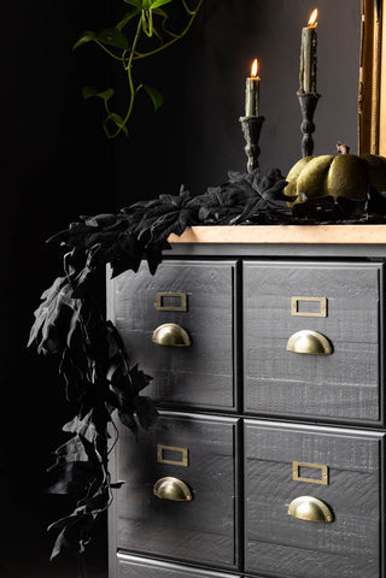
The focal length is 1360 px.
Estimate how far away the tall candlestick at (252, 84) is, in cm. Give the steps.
Endpoints: (254, 59), (253, 117)
Physical span ≈ 11.7 cm
Apparent span = √((254 - 253)² + (117 - 59)²) = 58 px
Depth = focal length · physical span / apparent span = 1360 · 11.7 / 58 = 274.3 cm
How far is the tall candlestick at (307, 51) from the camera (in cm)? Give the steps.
Endpoints: (313, 10), (312, 94)
Physical span ≈ 16.4 cm
Apparent span = √((313 - 312)² + (94 - 10)²) = 84 px
Depth = focal length · physical span / apparent span = 1360 · 16.4 / 84 = 265.5 cm
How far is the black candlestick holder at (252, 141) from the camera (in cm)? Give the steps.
Endpoints: (250, 116), (258, 168)
Physical span ≈ 10.6 cm
Apparent span = √((258 - 250)² + (168 - 116)²) = 53 px
Depth = focal length · physical span / apparent span = 1360 · 10.6 / 53 = 272.0 cm
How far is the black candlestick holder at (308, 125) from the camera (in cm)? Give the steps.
Endpoints: (308, 93), (308, 157)
Physical span ≈ 12.5 cm
Apparent span = 157 - 93 = 64 px
Depth = focal length · physical span / apparent span = 1360 · 12.5 / 64 = 265.6 cm
